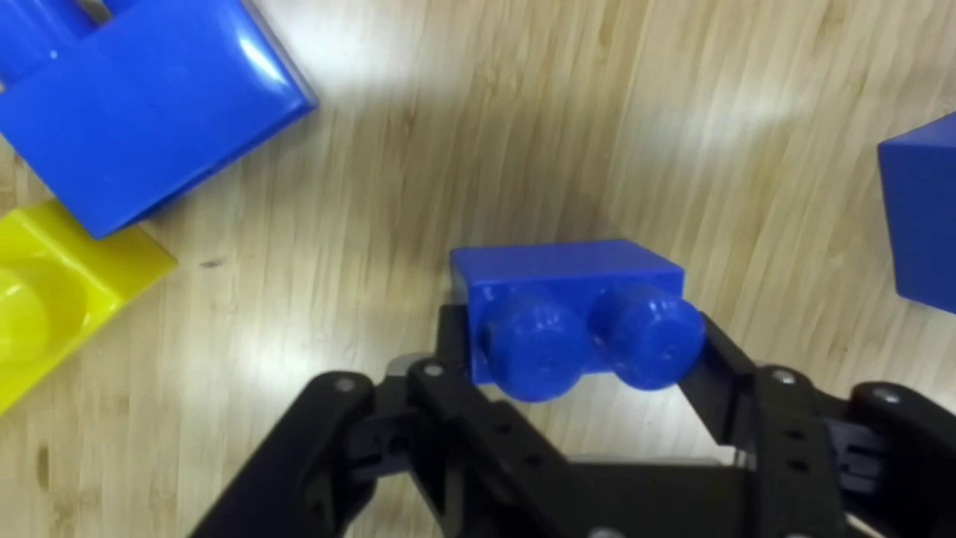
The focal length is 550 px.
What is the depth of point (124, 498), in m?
0.19
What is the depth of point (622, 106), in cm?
17.7
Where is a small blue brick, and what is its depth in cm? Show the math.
Pixel: (579, 311)
Opposite edges: (469, 326), (698, 314)
Apparent size = √((698 − 469)² + (326 − 314)²) = 229 px
Real size ≈ 5.9 cm
Distance = focal length × real size ÷ apparent size = 550 × 5.9 ÷ 229 = 14.2 cm
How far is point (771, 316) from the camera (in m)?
0.21
